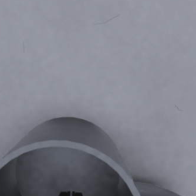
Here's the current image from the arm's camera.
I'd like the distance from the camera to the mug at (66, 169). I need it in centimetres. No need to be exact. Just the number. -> 22
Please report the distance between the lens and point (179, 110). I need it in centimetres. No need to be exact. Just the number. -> 22
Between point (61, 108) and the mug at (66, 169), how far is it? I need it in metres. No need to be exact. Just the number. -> 0.05
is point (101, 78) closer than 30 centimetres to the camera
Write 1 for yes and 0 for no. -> 1
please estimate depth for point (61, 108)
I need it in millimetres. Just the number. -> 220
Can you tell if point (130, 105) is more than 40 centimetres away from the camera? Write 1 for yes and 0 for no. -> 0
